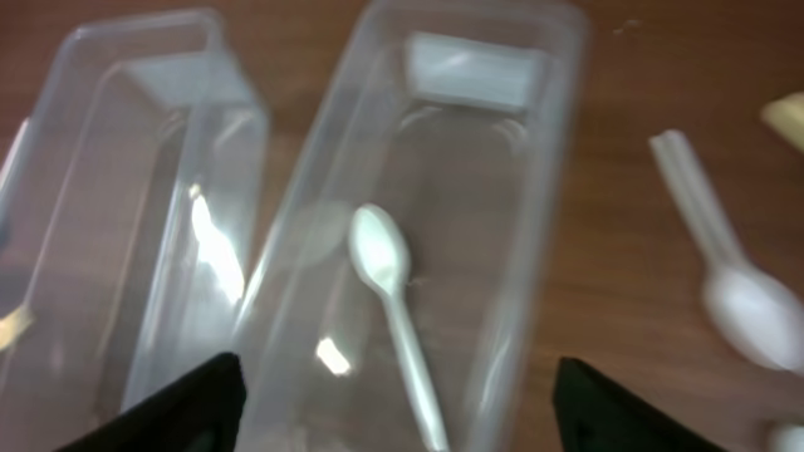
Operator: Is the pale utensil at (x=381, y=259) to the gripper's left or to its right?
Robot: Left.
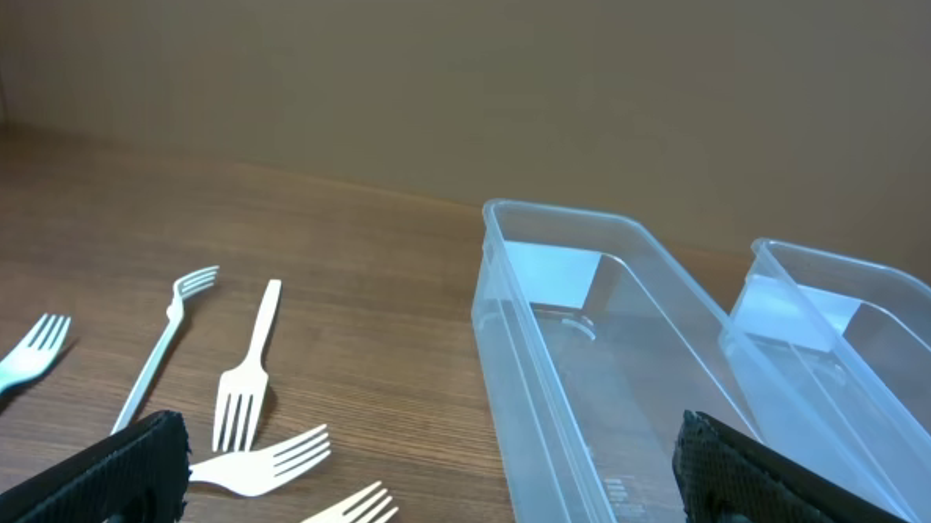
Operator: Is the long fork at (x=30, y=358) to the gripper's left or to its right?
Robot: Left.
